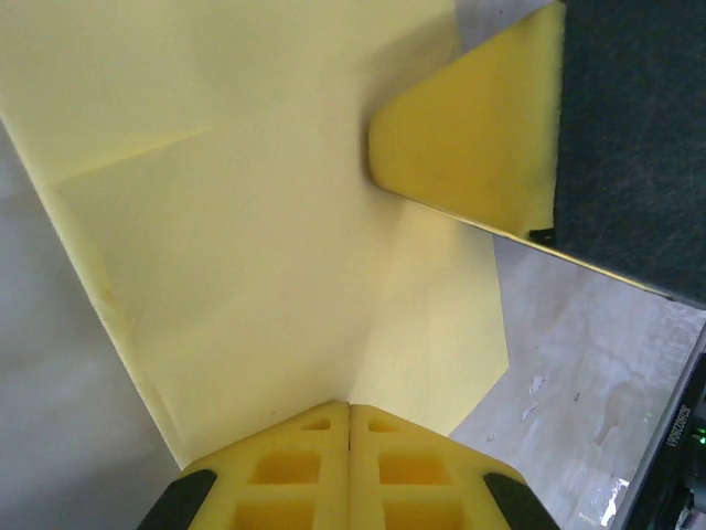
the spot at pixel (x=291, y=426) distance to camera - 80 millimeters
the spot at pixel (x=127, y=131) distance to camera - 62 millimeters
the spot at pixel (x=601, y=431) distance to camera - 216 millimeters
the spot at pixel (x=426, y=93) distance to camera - 77 millimeters
